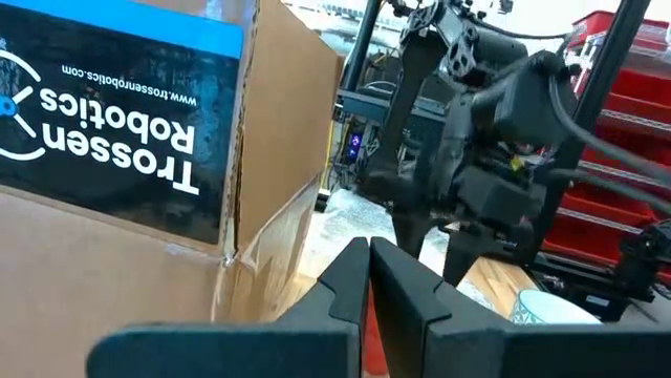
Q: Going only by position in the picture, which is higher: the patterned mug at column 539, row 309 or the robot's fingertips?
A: The robot's fingertips.
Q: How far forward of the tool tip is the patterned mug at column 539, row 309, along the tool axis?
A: 7.3in.
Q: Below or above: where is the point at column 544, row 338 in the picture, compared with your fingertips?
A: Below.
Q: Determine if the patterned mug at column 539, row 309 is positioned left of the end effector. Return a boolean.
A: False
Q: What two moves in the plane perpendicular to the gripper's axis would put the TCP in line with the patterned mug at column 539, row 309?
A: Right by 7.6in and down by 6.8in.
